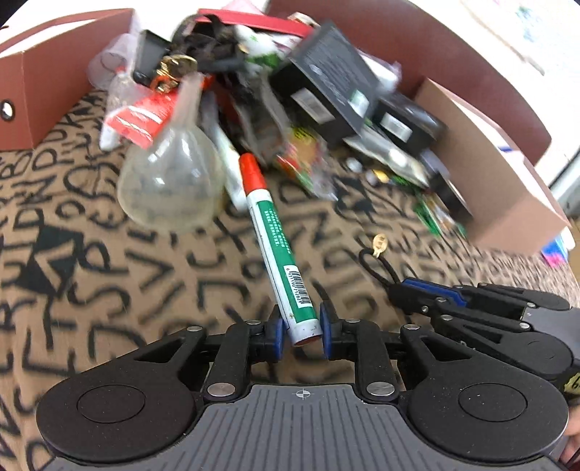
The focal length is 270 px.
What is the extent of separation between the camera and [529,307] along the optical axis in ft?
0.452

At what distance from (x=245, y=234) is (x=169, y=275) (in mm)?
66

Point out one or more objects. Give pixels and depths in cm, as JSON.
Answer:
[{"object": "letter-patterned cloth", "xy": [109, 275], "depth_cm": 13.9}, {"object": "green marker", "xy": [277, 239], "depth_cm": 14.9}, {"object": "brown cardboard box", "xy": [489, 174], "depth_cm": 29.2}]

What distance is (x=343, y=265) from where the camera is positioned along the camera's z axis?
0.215m

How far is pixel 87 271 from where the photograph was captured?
13.2cm

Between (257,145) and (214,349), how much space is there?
157mm

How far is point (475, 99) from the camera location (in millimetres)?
437

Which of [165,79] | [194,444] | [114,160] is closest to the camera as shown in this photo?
[194,444]

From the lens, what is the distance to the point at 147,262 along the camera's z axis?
0.511 feet

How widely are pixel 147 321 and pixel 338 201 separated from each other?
0.648 ft

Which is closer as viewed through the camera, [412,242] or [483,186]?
[412,242]

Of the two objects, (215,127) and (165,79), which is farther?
(215,127)

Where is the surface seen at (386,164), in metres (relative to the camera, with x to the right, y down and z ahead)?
(0.101, -0.098, 0.303)

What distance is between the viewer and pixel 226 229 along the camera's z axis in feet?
0.649

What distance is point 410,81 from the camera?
0.416 metres

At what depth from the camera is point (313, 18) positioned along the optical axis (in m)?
0.318

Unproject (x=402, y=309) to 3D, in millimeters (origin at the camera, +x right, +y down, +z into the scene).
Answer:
(81, 51, 205)

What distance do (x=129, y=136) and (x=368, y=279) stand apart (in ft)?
0.668
